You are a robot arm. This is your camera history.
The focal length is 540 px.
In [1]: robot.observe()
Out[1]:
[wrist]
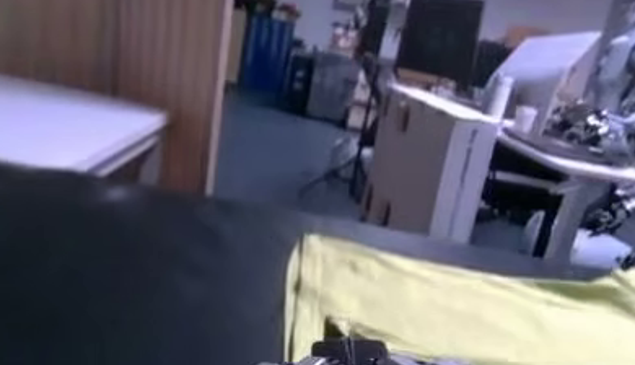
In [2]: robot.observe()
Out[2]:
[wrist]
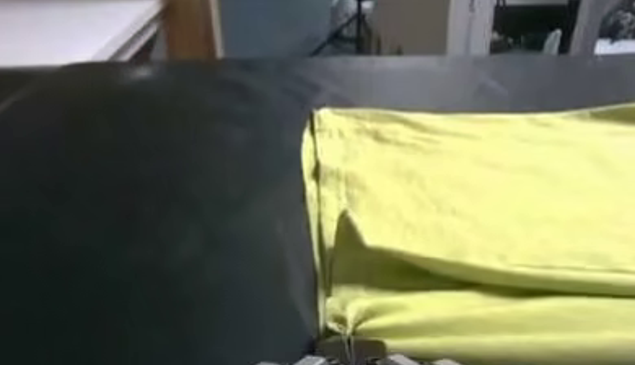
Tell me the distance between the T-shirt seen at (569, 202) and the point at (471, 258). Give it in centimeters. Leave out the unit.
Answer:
10.7
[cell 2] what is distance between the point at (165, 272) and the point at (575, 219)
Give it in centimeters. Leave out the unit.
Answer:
25.6
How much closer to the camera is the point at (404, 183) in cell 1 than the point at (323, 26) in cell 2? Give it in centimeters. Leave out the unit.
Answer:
280.2
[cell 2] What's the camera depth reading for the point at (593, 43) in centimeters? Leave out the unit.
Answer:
157.3
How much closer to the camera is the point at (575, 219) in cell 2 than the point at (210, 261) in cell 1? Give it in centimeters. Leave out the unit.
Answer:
15.1
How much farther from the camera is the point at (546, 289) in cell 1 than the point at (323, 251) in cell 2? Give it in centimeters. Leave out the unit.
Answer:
24.6
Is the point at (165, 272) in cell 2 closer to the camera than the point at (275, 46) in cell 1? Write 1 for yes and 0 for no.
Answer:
1
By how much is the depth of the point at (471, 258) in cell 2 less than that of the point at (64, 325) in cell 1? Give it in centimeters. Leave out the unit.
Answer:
5.9
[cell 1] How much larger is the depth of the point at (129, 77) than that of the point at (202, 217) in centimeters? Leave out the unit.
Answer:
78.1
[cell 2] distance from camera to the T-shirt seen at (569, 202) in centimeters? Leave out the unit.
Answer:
35.7
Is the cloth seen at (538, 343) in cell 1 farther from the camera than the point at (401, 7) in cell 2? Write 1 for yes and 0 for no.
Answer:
0
